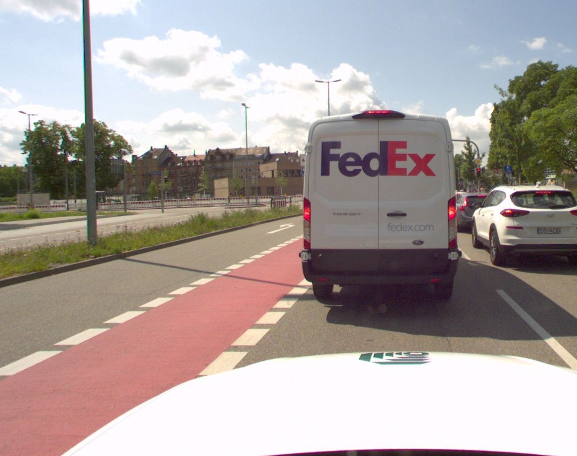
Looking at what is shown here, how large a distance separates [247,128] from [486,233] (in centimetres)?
4862

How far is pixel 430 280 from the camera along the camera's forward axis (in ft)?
16.2

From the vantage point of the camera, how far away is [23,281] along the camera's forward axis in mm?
8840

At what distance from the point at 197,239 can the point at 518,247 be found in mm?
10324

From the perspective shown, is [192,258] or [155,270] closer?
[155,270]

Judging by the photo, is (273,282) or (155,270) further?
(155,270)

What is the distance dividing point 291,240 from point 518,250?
7870mm

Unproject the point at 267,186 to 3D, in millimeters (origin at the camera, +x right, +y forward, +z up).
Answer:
(-3071, 81844, 7745)

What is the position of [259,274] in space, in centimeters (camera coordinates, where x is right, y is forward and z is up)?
(-44, 841, -83)

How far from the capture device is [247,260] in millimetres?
10214

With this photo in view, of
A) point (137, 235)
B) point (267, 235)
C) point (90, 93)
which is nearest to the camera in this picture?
point (90, 93)

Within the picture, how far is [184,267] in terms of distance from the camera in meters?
9.63

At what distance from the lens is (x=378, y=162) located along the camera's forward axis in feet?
17.0

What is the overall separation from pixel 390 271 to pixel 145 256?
310 inches

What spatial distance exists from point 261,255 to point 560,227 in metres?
6.78

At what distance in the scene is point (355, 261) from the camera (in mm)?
5279

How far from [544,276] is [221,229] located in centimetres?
1223

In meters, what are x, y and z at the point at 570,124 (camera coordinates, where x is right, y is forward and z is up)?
(20.44, 26.87, 7.31)

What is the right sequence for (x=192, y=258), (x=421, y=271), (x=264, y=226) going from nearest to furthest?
1. (x=421, y=271)
2. (x=192, y=258)
3. (x=264, y=226)

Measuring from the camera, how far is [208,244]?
44.9ft

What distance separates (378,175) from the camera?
519 cm

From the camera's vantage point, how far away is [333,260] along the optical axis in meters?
5.34

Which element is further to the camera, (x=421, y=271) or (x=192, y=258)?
(x=192, y=258)
